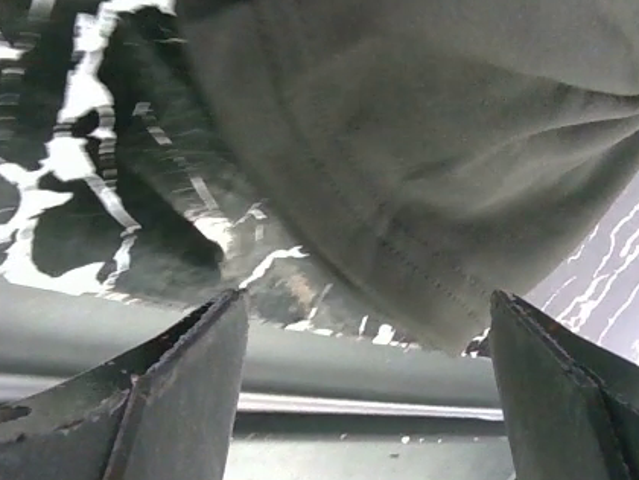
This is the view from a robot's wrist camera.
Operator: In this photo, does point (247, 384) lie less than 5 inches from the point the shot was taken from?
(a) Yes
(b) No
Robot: (b) No
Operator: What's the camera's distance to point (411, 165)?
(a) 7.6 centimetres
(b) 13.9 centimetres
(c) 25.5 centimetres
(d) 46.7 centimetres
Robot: (b) 13.9 centimetres
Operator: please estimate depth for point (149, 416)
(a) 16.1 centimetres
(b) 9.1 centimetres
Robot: (b) 9.1 centimetres
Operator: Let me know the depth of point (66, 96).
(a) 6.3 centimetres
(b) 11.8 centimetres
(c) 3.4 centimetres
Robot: (b) 11.8 centimetres
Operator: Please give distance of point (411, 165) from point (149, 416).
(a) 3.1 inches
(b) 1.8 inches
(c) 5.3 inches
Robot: (a) 3.1 inches
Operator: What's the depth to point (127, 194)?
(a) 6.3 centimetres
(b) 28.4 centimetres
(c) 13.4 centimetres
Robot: (c) 13.4 centimetres
